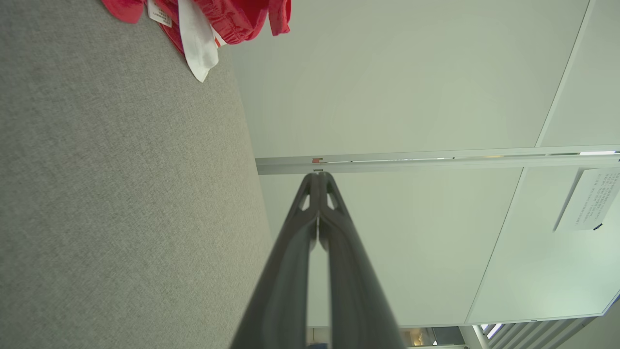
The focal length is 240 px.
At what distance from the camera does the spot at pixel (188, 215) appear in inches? The depth is 9.5 in.
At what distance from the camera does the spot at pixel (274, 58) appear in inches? The depth is 27.0 in.
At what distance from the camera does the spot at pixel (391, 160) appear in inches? The depth is 31.4 in.
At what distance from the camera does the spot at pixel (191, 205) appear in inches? The depth is 9.7 in.
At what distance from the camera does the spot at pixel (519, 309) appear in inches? The depth is 41.8 in.
